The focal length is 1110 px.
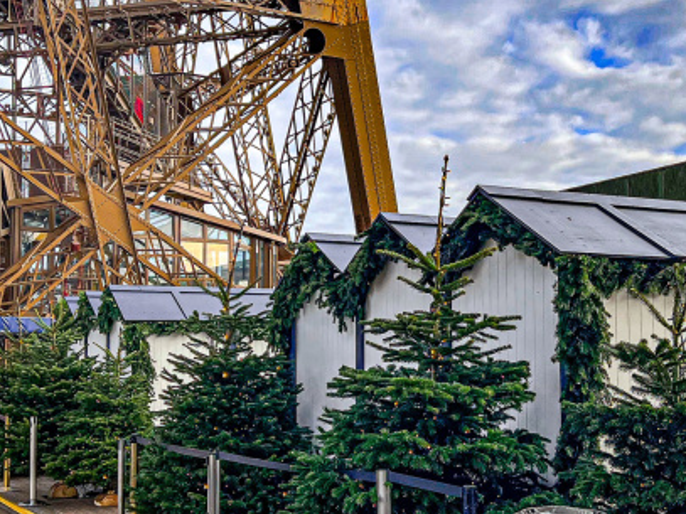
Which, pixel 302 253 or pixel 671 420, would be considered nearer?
pixel 671 420

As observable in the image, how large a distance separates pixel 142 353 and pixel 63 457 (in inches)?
90.7

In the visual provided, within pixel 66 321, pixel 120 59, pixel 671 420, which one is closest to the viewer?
pixel 671 420

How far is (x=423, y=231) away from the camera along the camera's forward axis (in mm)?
9616

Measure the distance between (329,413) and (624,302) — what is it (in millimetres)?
2128

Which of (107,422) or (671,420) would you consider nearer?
(671,420)

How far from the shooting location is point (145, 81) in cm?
3230

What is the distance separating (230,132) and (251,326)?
10574 mm

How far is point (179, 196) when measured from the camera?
1295 inches

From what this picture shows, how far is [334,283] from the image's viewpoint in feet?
35.8

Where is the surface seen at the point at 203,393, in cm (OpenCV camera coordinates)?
(-127, 125, 1024)

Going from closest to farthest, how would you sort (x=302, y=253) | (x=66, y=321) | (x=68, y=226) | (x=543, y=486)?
(x=543, y=486)
(x=302, y=253)
(x=66, y=321)
(x=68, y=226)

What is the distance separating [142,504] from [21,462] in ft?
24.5

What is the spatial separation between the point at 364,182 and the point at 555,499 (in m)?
14.9

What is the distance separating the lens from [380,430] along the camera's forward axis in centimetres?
684

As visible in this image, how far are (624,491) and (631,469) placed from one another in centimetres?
13

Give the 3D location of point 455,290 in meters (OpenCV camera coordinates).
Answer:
(0.82, 0.25, 8.05)

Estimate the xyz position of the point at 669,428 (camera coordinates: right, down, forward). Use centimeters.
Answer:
(180, 95, 602)

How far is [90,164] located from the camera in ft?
69.2

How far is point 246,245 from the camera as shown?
115ft

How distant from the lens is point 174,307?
58.9 ft

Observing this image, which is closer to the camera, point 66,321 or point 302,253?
point 302,253

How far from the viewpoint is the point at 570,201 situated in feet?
26.8
